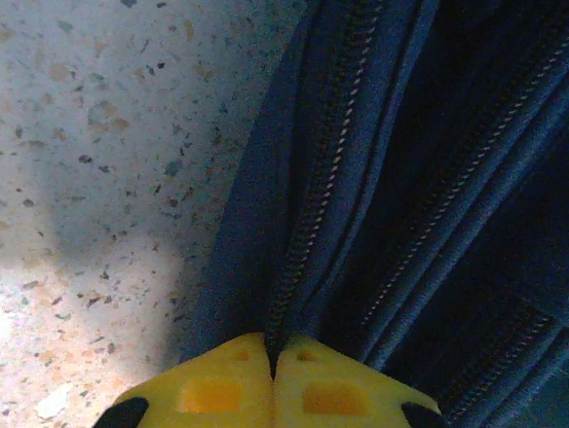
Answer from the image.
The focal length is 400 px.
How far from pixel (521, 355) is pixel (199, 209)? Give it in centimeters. 8.8cm
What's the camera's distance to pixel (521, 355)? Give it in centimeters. 9.5cm
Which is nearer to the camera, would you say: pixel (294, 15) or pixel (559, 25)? pixel (559, 25)
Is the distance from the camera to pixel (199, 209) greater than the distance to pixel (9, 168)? yep
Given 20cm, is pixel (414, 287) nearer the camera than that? yep
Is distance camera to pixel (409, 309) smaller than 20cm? yep
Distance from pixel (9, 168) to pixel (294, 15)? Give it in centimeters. 7.9cm
